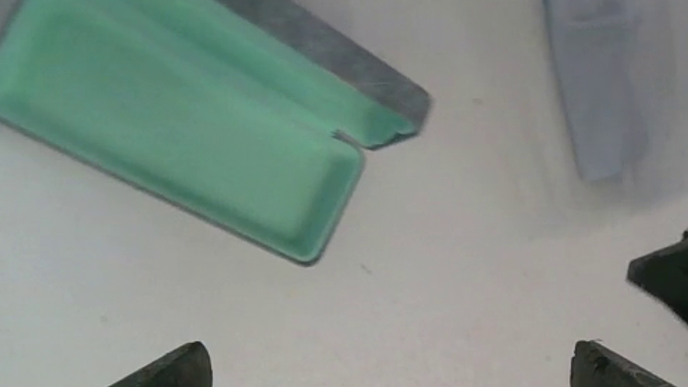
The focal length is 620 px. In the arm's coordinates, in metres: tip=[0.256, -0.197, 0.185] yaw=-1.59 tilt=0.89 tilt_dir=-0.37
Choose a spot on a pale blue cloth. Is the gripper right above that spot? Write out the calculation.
Pale blue cloth: at (588, 3)
Spot straight below the gripper: (257, 297)
Offset right in the image: about 0.205 m
Offset up in the image: about 0.174 m
Image right, in the arm's axes = (cos(yaw), sin(yaw)) = (cos(-1.59), sin(-1.59)) = (-0.019, -1.000)
Image up, in the arm's axes = (-sin(yaw), cos(yaw)) = (1.000, -0.019)
Move = offset right * image right + offset up * image up = 0.205 * (-0.019, -1.000) + 0.174 * (1.000, -0.019) = (0.170, -0.208) m
Goal = tip + move = (0.256, -0.197) + (0.170, -0.208) = (0.426, -0.405) m
Distance to move = sqrt(0.170^2 + (-0.208)^2) = 0.269 m
Lined up (within 0.02 m)? 0.269 >= 0.02, so no
